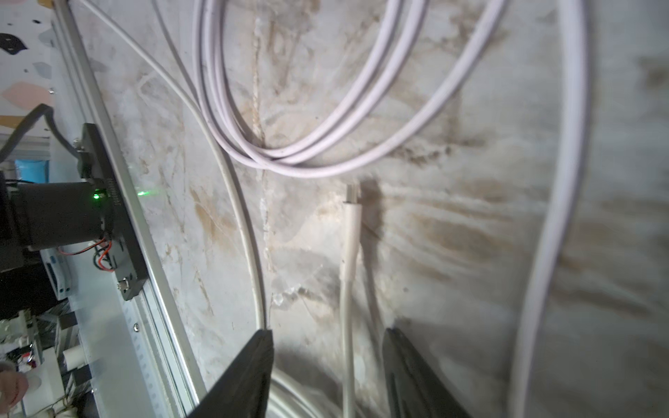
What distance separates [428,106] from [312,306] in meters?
0.10

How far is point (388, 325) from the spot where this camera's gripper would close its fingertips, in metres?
0.02

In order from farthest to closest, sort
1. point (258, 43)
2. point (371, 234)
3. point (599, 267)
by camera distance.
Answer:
point (258, 43) > point (371, 234) > point (599, 267)

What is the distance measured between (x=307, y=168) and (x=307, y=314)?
2.73 inches

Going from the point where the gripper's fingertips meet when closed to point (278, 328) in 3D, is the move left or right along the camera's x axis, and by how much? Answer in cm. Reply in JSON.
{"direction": "left", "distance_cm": 3.0}

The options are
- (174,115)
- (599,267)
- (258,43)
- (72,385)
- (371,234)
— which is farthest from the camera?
(72,385)

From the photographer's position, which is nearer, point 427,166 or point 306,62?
point 427,166

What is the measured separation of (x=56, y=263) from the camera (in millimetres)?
500

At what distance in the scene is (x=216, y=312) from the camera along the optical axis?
17.4 cm

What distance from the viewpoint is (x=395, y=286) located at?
3.63 inches

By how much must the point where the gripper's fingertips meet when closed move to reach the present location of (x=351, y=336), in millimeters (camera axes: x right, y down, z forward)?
(9, 2, 7)

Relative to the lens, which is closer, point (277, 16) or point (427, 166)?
point (427, 166)

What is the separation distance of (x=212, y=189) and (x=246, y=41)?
0.09 meters

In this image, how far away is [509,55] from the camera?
65 mm

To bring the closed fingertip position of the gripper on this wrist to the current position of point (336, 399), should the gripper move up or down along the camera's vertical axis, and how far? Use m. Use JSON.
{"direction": "down", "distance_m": 0.038}

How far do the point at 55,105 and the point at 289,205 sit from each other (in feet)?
1.71

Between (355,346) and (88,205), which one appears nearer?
(355,346)

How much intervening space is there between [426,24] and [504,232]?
6.6 centimetres

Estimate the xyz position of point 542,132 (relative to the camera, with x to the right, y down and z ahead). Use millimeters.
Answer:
(58, -19, 63)

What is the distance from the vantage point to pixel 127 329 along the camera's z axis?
30.9cm

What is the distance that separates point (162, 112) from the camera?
0.19m

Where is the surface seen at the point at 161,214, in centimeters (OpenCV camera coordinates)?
(-15.1, 0.6, 21.1)

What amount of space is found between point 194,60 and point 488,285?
19.2 cm

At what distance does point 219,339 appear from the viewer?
0.578 feet

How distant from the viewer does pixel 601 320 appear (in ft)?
0.20

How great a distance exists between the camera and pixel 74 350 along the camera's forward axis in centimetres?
56.4

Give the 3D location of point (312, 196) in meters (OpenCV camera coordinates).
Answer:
(-0.008, -0.005, 0.110)
